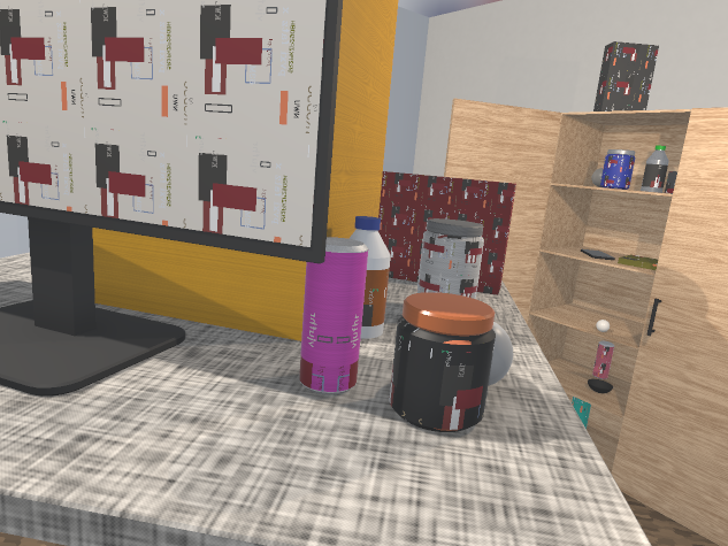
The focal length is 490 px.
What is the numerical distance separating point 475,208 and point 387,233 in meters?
0.165

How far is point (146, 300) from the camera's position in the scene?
60.3 cm

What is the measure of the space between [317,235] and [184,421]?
0.174 meters

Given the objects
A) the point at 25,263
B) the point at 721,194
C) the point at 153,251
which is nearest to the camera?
the point at 153,251

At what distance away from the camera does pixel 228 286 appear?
0.568 metres

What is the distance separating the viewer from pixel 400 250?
0.895 m

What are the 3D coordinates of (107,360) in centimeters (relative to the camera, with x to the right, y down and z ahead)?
(-23.0, 7.9, 44.2)

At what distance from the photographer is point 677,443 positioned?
140.0 centimetres

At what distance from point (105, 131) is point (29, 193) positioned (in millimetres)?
113

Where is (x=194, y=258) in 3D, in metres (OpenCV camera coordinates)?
(-0.197, -0.017, 0.573)

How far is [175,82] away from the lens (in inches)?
15.24

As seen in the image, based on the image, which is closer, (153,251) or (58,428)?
(58,428)

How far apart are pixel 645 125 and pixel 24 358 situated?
1.888m

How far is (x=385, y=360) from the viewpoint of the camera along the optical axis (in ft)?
1.715

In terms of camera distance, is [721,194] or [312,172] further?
[721,194]

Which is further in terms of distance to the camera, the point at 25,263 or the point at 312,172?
the point at 25,263

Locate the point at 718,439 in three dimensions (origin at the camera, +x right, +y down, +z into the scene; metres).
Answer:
(0.958, 0.451, 1.321)

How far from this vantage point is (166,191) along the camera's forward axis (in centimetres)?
40.9

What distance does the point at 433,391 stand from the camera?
1.234 ft

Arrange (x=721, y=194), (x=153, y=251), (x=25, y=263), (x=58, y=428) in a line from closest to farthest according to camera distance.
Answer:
1. (x=58, y=428)
2. (x=153, y=251)
3. (x=25, y=263)
4. (x=721, y=194)

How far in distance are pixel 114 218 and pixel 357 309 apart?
229 millimetres

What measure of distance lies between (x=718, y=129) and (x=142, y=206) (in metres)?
1.438

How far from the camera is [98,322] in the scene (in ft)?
1.746
